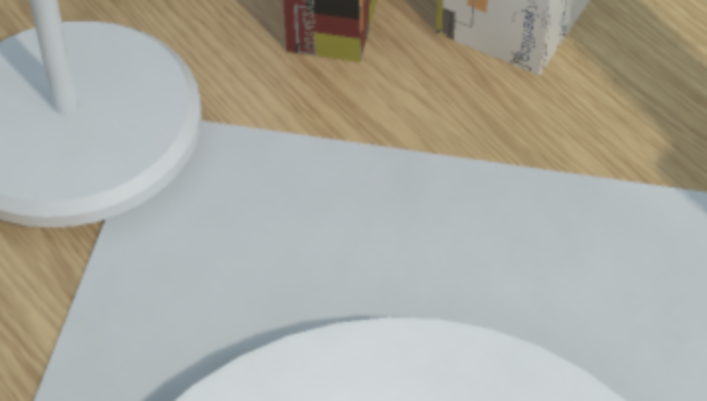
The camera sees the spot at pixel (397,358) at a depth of 0.57 metres.
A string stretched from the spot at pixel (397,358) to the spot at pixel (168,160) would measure 0.15 metres.
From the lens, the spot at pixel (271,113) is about 0.68 metres away.
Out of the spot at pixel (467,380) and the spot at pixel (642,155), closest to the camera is the spot at pixel (467,380).
